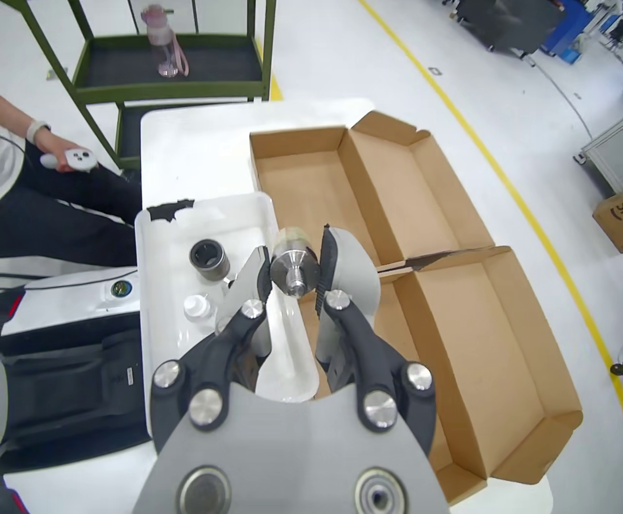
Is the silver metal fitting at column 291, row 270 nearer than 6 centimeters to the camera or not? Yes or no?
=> No.
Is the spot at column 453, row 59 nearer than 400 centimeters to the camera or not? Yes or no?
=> Yes.
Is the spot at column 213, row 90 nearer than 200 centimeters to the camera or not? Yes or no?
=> Yes.
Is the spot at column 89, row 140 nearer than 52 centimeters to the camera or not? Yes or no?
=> No.
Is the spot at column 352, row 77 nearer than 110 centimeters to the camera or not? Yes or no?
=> No.
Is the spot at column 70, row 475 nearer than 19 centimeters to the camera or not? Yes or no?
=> No.
